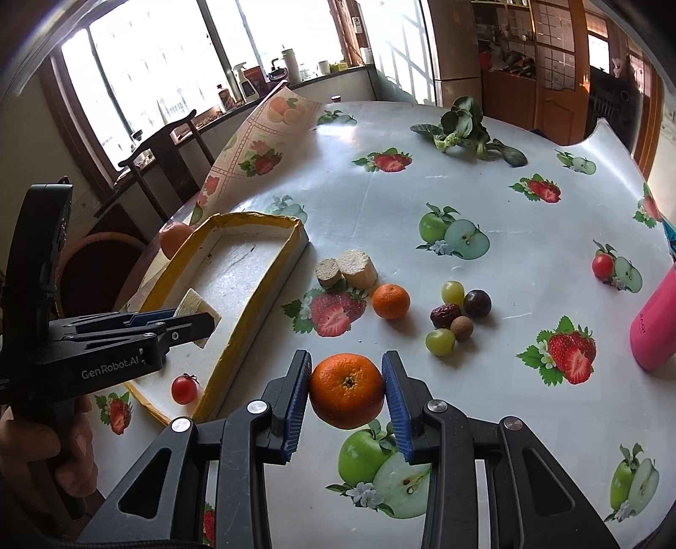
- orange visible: Yes
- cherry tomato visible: Yes
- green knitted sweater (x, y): No green knitted sweater visible
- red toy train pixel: Not in the image
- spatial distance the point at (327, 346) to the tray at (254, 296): 91 millimeters
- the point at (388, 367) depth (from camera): 108 millimeters
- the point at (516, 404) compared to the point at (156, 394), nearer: The point at (516, 404)
